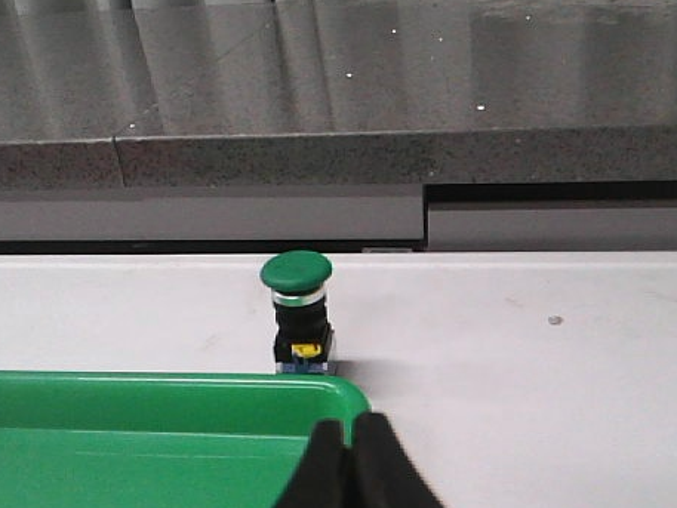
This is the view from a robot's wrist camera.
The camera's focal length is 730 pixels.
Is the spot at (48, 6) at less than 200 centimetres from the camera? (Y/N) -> Y
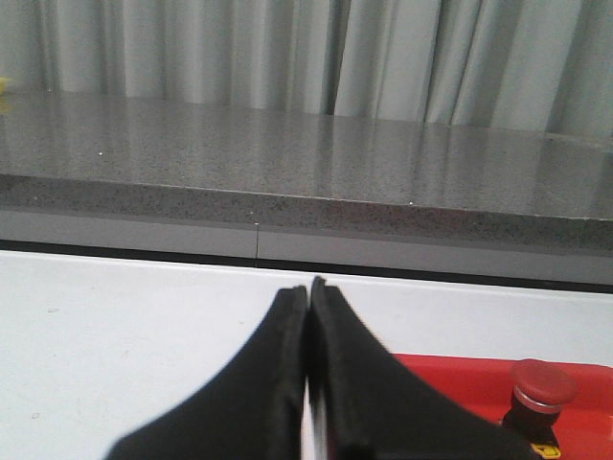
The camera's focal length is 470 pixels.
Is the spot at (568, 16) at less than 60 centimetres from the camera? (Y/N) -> N
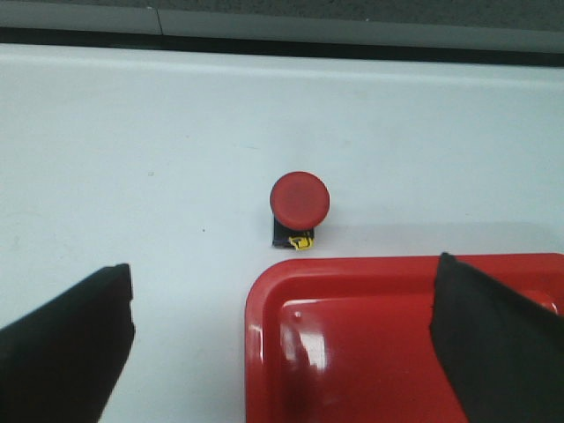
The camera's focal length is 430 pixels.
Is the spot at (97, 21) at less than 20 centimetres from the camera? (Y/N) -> N
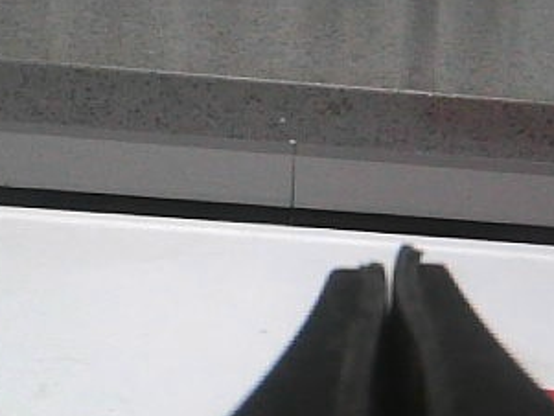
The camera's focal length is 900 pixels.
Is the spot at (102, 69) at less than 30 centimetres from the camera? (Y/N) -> N
